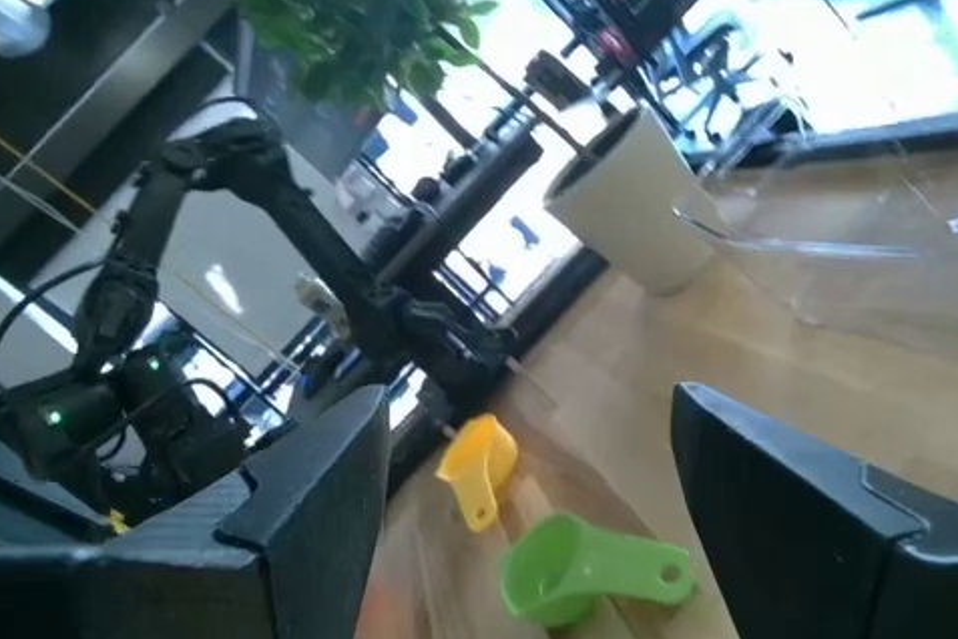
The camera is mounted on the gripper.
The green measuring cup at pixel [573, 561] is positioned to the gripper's right.
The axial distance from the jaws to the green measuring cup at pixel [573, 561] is 0.197 m.
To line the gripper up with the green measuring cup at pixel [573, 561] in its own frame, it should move 0.044 m right and 0.213 m down.
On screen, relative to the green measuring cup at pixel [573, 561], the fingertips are higher.
